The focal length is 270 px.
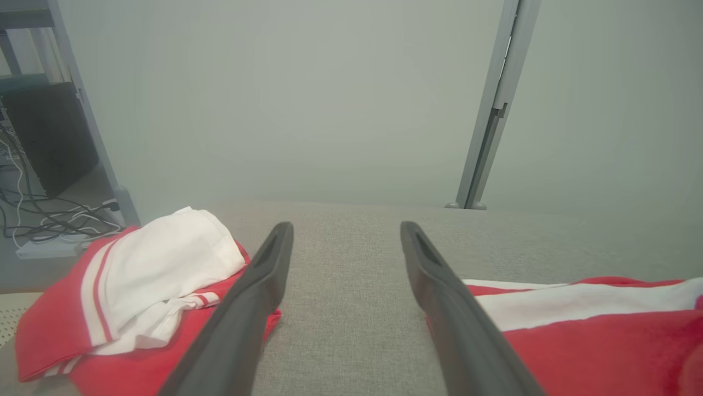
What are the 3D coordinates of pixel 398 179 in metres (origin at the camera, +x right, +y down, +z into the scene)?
(0.125, -0.086, 0.709)

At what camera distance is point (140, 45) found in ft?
1.863

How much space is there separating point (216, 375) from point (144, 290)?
220 millimetres

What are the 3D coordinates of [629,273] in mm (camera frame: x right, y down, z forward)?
(327, 71, 300)

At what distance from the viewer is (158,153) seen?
2.274ft

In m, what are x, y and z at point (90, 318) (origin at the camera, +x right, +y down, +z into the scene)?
(-0.191, 0.078, 0.190)

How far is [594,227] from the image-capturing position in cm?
39.9

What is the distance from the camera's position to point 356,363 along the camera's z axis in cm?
20.1

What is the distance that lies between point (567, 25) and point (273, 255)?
0.761 m

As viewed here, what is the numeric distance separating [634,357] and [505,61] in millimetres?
600

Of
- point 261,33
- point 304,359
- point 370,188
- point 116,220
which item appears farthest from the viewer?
point 116,220

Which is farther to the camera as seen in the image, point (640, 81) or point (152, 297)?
point (640, 81)

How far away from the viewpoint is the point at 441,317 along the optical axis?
70mm

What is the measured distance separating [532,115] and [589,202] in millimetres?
316

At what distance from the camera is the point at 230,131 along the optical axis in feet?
2.169

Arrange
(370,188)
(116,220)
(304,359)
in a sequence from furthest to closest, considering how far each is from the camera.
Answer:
(116,220) > (370,188) > (304,359)

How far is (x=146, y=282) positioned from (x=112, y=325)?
3.8 cm

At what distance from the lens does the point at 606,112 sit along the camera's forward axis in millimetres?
601

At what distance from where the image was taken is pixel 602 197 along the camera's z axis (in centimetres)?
70.4

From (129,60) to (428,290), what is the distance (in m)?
0.813

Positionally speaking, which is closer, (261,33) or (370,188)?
(261,33)

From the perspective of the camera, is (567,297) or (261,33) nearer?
(567,297)

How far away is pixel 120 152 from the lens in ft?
2.283
